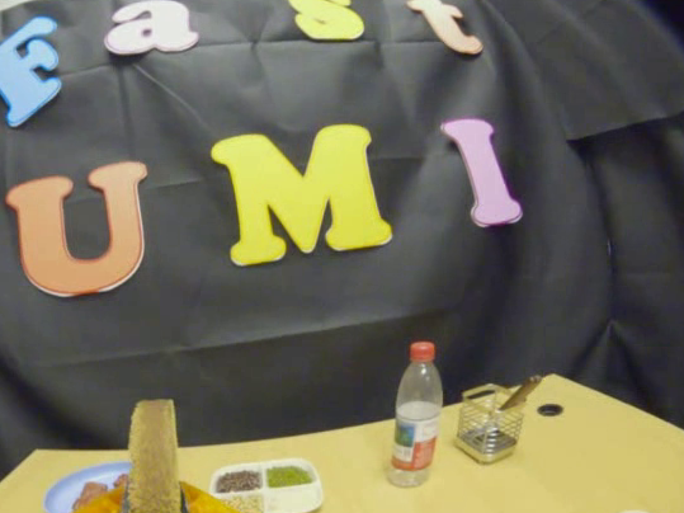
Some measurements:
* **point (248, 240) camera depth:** 0.838 m
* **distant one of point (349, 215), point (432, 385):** point (349, 215)
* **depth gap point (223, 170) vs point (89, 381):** 0.162 m
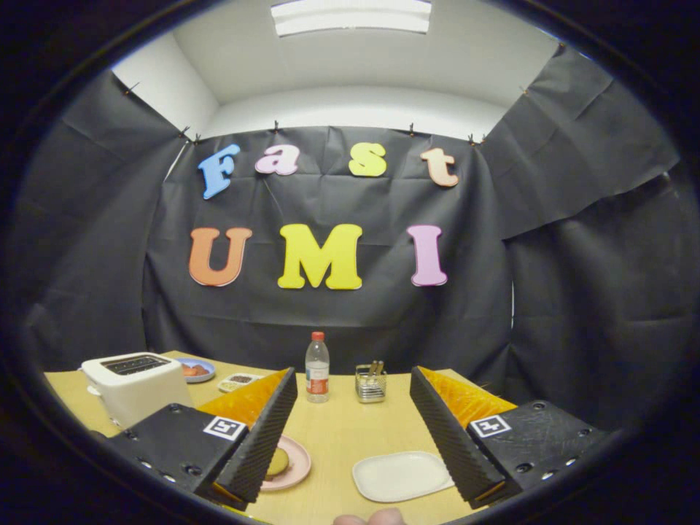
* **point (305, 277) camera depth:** 0.981 m
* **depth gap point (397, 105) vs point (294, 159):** 0.200 m
